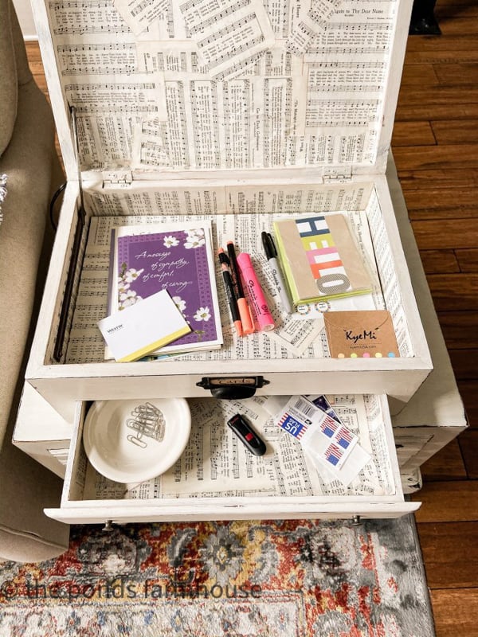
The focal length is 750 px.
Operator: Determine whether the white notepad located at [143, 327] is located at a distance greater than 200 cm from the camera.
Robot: No
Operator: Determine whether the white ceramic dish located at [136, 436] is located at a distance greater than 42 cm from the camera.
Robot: Yes
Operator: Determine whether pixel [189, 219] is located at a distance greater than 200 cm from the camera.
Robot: No
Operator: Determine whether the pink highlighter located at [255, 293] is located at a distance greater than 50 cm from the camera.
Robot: Yes
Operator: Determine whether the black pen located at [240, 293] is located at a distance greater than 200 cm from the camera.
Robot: No
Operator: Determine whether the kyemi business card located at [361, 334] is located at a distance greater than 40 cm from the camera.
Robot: Yes
